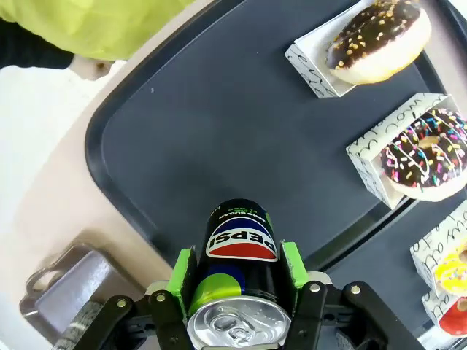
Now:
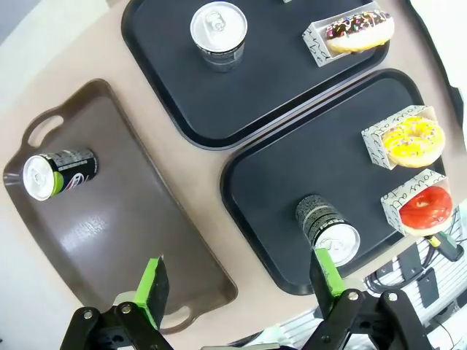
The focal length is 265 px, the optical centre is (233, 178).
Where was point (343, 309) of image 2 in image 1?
on the gripper
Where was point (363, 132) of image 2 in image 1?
[412, 249]
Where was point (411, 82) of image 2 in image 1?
out of view
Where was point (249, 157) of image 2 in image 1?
hidden
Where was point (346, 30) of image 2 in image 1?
[420, 181]
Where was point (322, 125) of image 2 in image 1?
[368, 255]
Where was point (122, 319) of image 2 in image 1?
on the gripper
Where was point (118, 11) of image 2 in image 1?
[79, 137]
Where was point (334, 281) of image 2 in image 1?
on the gripper
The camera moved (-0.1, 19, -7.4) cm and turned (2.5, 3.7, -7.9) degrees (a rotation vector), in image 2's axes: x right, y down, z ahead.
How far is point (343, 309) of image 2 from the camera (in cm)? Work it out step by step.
Same point in image 1: it moves with the camera, so can't triangulate
Estimated depth ≈ 8.6 cm
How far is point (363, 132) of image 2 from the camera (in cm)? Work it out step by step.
Same point in image 1: (412, 249)
Lens distortion: too large to triangulate
Estimated depth ≈ 34.1 cm
